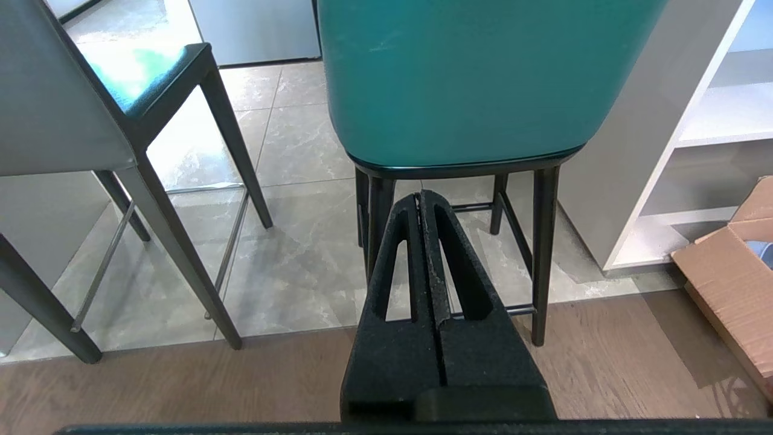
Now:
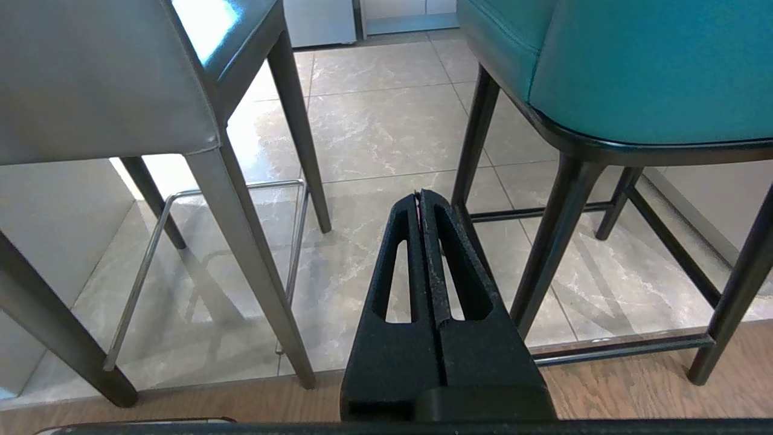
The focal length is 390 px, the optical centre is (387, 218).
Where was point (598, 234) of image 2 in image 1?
[491, 230]
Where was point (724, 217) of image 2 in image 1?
[578, 215]
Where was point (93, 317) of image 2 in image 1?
[69, 296]
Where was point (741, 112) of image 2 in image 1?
[429, 148]
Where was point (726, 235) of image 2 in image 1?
[579, 230]
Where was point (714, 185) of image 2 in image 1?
[572, 189]
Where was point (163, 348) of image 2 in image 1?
[125, 319]
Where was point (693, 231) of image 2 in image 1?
[570, 227]
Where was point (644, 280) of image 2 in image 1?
[520, 267]
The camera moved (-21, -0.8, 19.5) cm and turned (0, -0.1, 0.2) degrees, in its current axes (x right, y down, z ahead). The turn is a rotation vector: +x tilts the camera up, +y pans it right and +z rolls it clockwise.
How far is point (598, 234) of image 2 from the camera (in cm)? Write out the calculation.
Match in image 1: (491, 230)
Lens distortion: small
Corrected for the turn = (491, 230) rotated by (0, 0.1, -0.2) degrees = (492, 230)
Shift in x = 492 − 598 = -106 px
Pixels from centre = 492 − 387 = 105 px
Depth = (focal length × move right − pixels from centre × move ahead) / shift = (390 × (-21) − 105 × 19.5) / (-106) = (-8190 − 2047.5) / (-106) = -10237.5 / (-106) = 96.6 cm
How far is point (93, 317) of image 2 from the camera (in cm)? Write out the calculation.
Match in image 1: (69, 296)
Lens distortion: small
Corrected for the turn = (69, 296) rotated by (0, 0.1, -0.2) degrees = (70, 297)
Shift in x = 70 − 93 = -23 px
Pixels from centre = 70 − 387 = -317 px
Depth = (focal length × move right − pixels from centre × move ahead) / shift = (390 × (-21) − (-317) × 19.5) / (-23) = (-8190 − (-6181.5)) / (-23) = -2008.5 / (-23) = 87.3 cm
